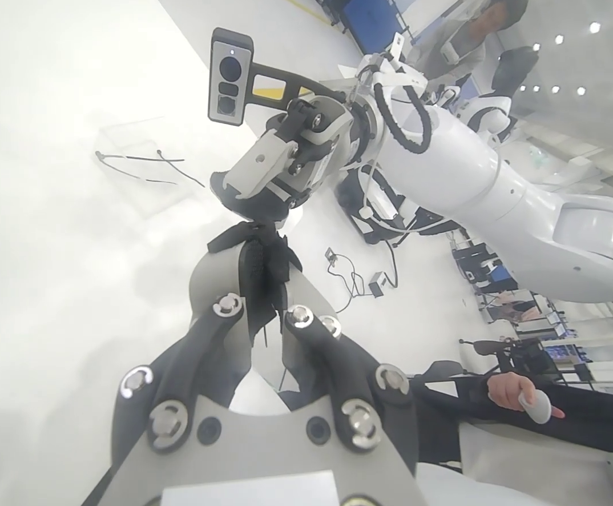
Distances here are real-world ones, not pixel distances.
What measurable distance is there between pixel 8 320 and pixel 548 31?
734.1 centimetres

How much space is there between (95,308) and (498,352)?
4.42 metres

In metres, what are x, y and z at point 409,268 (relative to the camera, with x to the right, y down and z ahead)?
(1.184, 0.174, 3.239)

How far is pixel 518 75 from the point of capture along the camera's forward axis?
1.78 m

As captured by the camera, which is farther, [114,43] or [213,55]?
[114,43]

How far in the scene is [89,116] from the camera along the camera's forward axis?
10.45 inches

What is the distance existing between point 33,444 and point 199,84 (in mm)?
534

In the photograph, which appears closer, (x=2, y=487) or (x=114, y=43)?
(x=2, y=487)

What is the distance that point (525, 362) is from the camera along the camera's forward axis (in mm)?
3552

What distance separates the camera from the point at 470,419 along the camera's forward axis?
885 mm

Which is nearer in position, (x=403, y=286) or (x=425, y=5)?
(x=403, y=286)

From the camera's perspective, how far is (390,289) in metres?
2.60

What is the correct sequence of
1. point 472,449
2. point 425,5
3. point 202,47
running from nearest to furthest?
1. point 472,449
2. point 202,47
3. point 425,5

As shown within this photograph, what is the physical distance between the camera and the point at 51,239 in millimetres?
202

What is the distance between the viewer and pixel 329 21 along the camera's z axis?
4591mm

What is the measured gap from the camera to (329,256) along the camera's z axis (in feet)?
6.38

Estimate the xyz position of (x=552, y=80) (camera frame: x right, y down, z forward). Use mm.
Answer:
(4052, -2907, 4883)

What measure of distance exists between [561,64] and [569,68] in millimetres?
140

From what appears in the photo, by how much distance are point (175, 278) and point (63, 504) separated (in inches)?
7.67

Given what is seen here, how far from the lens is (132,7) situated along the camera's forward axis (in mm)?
375

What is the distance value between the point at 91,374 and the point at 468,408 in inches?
41.83

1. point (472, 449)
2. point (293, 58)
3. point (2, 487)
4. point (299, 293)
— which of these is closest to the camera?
point (299, 293)

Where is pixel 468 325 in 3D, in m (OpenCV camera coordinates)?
(2.443, 1.119, 4.376)
